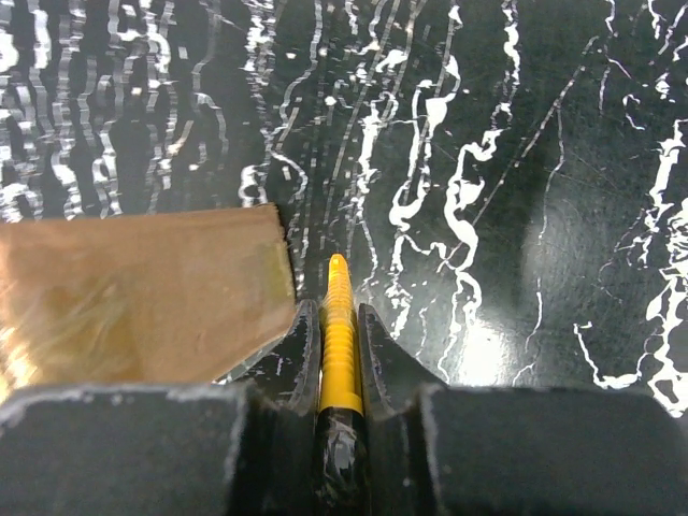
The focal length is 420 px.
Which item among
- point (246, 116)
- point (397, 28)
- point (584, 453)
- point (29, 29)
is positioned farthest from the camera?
point (29, 29)

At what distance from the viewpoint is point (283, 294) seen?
0.326 metres

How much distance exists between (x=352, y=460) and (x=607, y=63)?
0.287m

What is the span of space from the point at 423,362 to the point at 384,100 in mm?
197

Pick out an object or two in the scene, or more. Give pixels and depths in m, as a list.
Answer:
- brown express box [140, 296]: 0.200 m
- table [515, 162]: 0.282 m

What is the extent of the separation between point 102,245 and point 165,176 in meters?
0.210

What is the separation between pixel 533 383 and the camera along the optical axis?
29.7cm

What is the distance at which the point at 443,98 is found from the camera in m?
0.291

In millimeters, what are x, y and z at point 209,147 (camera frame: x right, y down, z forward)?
(-119, -98, 359)

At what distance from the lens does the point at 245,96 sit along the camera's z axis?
1.119ft

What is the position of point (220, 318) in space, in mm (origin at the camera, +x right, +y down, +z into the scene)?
(-76, 33, 250)

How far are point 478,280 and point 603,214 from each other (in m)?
0.089

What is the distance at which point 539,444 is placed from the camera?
3.2 centimetres

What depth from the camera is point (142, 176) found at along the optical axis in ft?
1.267

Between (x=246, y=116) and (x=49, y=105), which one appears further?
(x=49, y=105)

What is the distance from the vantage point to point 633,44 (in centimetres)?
25.2

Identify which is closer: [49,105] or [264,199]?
[264,199]

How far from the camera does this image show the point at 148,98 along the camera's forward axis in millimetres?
372
